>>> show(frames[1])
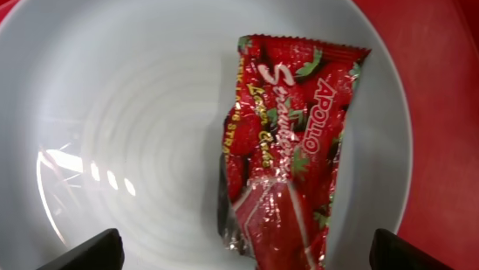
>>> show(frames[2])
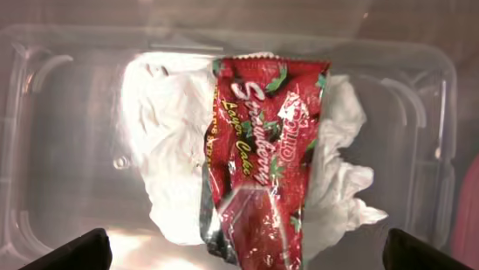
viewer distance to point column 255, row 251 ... 13.9cm
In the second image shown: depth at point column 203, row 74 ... 18.2cm
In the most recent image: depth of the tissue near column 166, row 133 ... 18.2cm
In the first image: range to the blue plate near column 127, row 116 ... 13.1cm
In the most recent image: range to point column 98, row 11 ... 20.6cm
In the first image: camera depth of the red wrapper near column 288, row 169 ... 12.2cm
